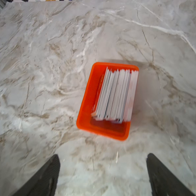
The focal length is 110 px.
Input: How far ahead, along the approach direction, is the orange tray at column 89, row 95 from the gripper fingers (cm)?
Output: Looks like 14.3 cm.
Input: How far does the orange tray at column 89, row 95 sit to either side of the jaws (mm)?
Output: 25 mm left.
